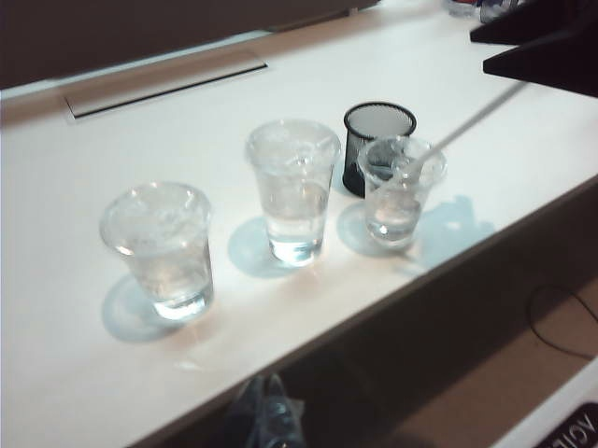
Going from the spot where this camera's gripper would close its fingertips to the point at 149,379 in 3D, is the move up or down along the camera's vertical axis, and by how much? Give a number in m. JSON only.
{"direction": "down", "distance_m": 0.108}

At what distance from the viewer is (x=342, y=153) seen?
66.1 cm

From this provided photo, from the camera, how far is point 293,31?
1012 millimetres

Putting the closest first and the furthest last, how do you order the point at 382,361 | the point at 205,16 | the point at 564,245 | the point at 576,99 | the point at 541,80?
the point at 541,80 → the point at 576,99 → the point at 205,16 → the point at 382,361 → the point at 564,245

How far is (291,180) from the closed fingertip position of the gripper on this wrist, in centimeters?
31.4

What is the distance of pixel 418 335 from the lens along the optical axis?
4.146ft

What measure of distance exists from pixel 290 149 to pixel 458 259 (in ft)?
0.83

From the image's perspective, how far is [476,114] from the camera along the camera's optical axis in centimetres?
74.2

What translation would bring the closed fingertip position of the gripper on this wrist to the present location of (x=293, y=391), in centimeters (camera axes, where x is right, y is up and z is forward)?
(-2.6, -41.0, 104.6)

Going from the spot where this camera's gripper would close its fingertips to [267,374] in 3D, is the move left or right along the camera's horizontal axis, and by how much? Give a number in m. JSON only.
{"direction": "left", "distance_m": 0.029}

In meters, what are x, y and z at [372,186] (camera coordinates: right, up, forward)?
(0.071, 0.042, 0.461)

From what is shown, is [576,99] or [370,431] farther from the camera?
[370,431]

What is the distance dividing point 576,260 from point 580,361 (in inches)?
16.12

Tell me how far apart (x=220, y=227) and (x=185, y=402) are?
0.22m

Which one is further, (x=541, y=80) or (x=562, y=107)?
(x=562, y=107)

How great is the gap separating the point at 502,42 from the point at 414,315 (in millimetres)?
1044

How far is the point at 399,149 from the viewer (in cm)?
48.2

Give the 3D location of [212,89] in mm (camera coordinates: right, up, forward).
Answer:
(-180, 259, 809)

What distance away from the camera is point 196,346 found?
0.43 meters

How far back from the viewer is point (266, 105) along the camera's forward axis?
76.5 cm

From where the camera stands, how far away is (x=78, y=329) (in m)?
0.44

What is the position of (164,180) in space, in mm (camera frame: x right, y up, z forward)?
(-205, 64, 613)

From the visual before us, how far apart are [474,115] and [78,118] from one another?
68.5cm

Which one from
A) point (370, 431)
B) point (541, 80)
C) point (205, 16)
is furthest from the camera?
point (370, 431)

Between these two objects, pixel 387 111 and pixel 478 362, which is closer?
pixel 387 111

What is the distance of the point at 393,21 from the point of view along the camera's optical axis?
1053 mm

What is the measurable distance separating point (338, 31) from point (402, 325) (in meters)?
0.84
